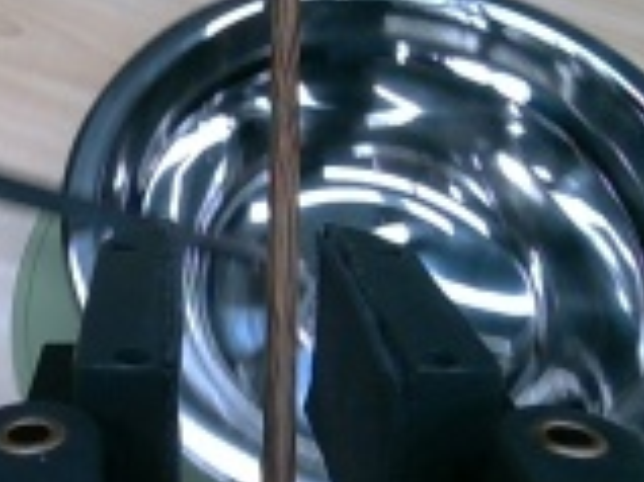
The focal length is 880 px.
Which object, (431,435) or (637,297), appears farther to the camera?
(637,297)

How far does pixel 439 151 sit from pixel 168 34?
0.245 feet

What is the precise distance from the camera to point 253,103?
0.219 meters

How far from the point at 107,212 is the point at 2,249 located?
0.219 feet

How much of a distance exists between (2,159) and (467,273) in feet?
0.427

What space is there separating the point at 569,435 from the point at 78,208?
11.9cm

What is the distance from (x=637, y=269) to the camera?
0.203 meters

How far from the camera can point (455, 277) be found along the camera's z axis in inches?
8.76

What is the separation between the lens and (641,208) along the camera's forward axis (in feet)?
0.678

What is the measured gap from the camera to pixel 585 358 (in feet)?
0.659

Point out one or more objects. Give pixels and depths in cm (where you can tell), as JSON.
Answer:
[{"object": "green mat", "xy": [42, 313], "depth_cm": 21.2}, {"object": "brown chopstick", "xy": [285, 30]}, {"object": "steel bowl", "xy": [617, 151], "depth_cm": 21.2}]

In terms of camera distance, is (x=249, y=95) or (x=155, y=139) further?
(x=249, y=95)

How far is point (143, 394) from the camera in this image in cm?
7.1

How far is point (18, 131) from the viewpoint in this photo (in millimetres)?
247

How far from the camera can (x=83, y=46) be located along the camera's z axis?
26.8 cm

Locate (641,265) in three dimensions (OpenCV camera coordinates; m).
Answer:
(0.067, 0.005, 0.203)

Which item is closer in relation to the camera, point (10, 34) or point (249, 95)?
point (249, 95)

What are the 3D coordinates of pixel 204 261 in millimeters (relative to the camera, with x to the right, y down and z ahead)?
(-27, 5, 201)
